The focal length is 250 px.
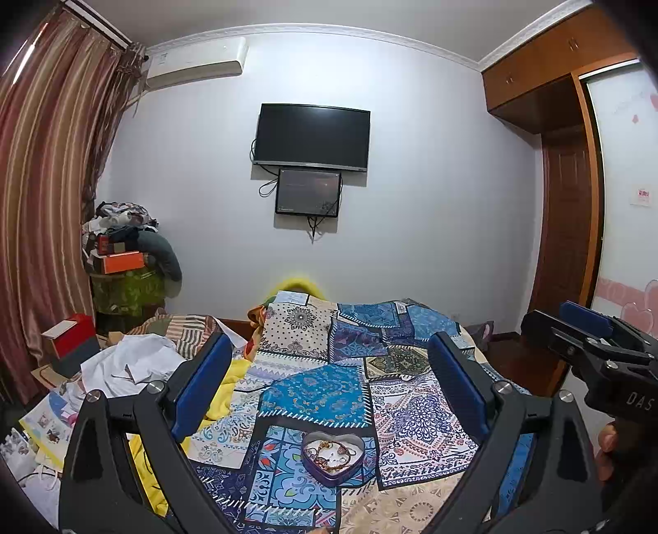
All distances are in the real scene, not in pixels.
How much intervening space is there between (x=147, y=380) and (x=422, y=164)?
1.94 meters

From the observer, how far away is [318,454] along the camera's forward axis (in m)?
0.31

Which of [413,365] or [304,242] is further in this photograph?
[304,242]

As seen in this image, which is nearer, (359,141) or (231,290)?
(359,141)

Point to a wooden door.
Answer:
(563, 229)

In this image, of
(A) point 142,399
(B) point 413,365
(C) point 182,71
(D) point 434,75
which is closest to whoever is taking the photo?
(A) point 142,399

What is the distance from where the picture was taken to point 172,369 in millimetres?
688

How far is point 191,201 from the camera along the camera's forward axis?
154.6 centimetres

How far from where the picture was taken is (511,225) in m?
1.76

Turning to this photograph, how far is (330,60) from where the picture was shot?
4.688 ft

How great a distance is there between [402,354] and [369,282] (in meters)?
1.06

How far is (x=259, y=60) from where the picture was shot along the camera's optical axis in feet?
4.54

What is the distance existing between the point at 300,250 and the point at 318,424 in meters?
1.34

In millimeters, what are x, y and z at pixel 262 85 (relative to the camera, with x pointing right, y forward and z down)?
(-486, 1434, -1294)

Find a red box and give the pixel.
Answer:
(70, 334)

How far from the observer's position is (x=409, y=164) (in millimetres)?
1618

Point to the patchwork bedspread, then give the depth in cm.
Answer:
[329,390], 50.7 cm

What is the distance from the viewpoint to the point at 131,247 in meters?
1.20

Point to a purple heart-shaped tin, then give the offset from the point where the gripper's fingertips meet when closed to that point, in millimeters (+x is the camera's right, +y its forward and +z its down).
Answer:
[332,458], offset (4, 175, 262)

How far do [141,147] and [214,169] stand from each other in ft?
2.47

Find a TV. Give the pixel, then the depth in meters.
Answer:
[312,137], 1.470 meters

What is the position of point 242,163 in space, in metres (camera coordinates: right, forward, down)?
(-0.587, 1.534, -0.686)
